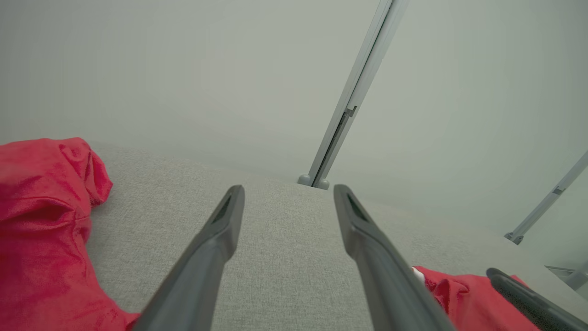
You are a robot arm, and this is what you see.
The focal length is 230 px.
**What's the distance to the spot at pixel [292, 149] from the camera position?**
approximately 70.6cm

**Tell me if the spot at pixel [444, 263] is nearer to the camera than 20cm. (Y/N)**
N

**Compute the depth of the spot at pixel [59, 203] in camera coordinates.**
approximately 14.4cm

